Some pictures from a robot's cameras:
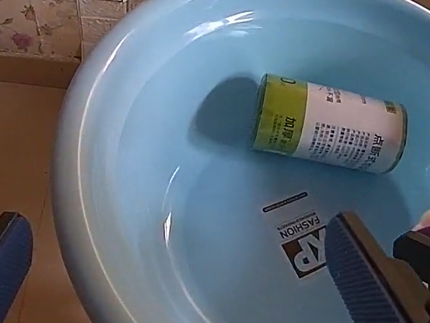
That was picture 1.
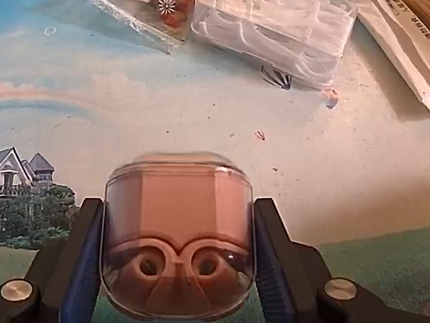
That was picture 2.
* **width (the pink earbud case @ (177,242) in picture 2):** 4 cm.
